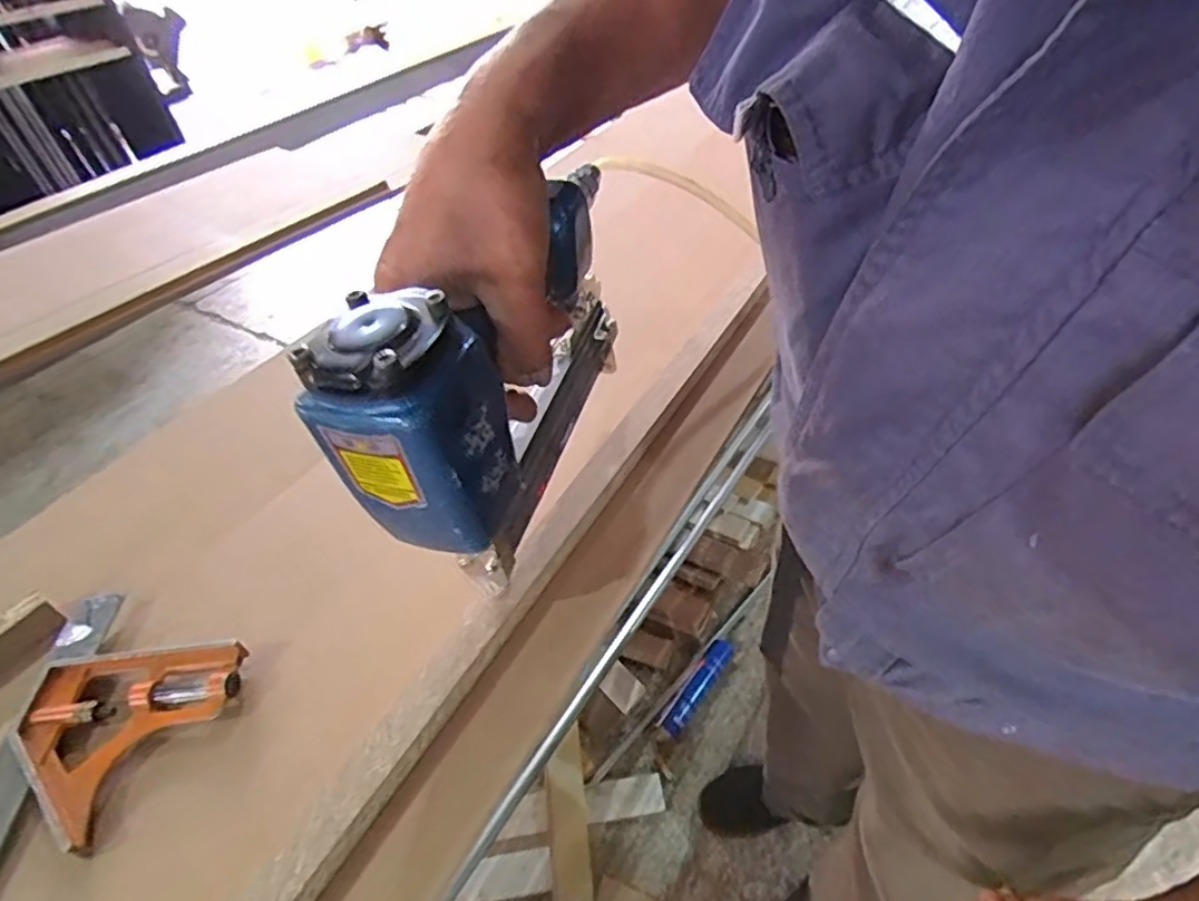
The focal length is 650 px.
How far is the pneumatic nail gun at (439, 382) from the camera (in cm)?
33.3
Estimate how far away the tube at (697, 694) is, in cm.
126.0
